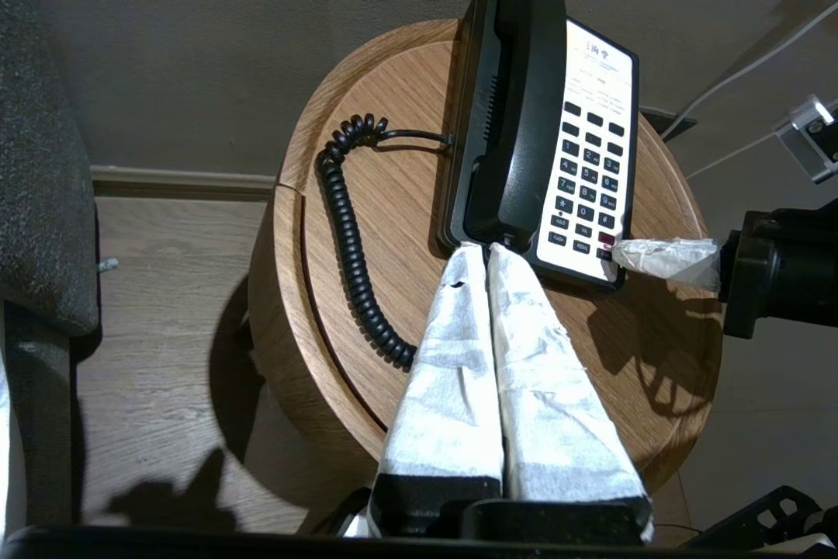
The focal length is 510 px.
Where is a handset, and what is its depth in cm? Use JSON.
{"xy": [510, 179], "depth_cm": 31.3}
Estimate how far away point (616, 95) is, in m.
0.41
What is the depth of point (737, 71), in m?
0.73
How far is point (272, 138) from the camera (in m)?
0.73
